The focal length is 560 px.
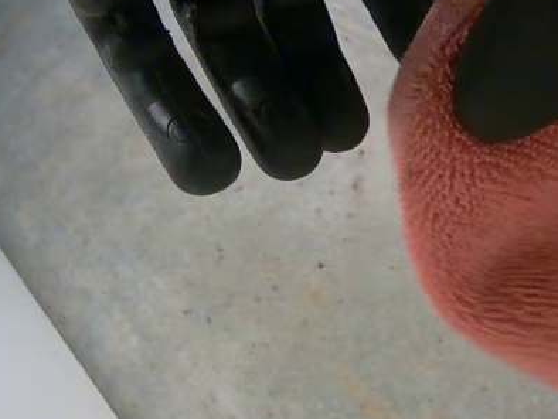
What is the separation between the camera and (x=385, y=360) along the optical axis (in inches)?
22.54

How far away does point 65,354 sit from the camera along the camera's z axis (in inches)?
30.53

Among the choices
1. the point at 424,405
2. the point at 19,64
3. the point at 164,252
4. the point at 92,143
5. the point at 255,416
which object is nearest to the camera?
the point at 424,405

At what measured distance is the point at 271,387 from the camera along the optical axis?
627 millimetres

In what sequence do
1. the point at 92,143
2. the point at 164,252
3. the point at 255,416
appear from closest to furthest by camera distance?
the point at 255,416 < the point at 164,252 < the point at 92,143

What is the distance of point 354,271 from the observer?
62.2cm

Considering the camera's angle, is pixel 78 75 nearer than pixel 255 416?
No

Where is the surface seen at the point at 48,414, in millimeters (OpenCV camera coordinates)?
(-255, 229, 667)

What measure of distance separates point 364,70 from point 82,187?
0.473 meters

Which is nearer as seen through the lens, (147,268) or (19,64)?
(147,268)

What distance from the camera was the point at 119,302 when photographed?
2.555 feet

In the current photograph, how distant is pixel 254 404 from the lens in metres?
0.630

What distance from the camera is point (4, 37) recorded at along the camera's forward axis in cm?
111.8

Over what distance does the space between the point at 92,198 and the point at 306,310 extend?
1.333ft

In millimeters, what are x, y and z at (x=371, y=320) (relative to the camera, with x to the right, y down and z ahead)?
(100, 119, 594)

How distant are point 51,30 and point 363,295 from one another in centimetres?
80.1

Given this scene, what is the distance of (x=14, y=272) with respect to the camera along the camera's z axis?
2.884 feet

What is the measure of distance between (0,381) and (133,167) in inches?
12.78

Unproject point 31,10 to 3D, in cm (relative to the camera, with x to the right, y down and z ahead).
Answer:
(-47.2, -38.5, 111.6)

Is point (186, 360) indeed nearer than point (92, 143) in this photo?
Yes

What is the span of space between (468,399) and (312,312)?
19.2cm

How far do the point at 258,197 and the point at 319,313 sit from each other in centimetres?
17.6

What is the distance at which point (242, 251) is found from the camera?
706 mm
